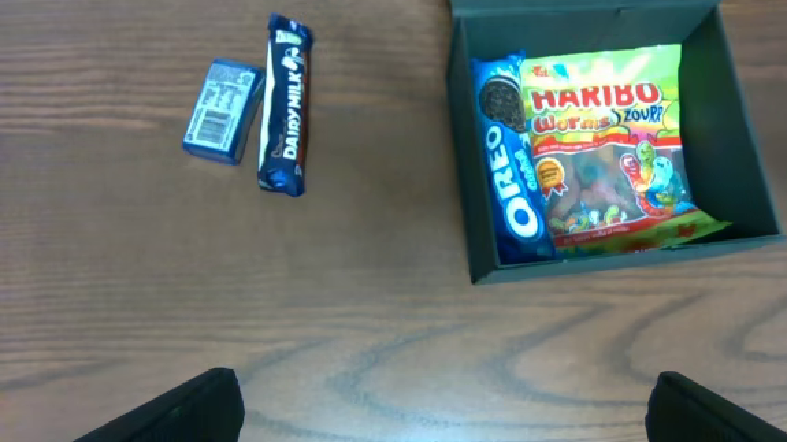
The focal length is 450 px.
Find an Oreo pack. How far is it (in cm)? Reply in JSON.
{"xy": [524, 244], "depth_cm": 31.3}
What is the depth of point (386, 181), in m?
0.361
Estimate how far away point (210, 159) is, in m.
0.352
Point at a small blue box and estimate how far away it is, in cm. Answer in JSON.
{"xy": [223, 112], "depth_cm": 33.7}
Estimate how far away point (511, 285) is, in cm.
35.0
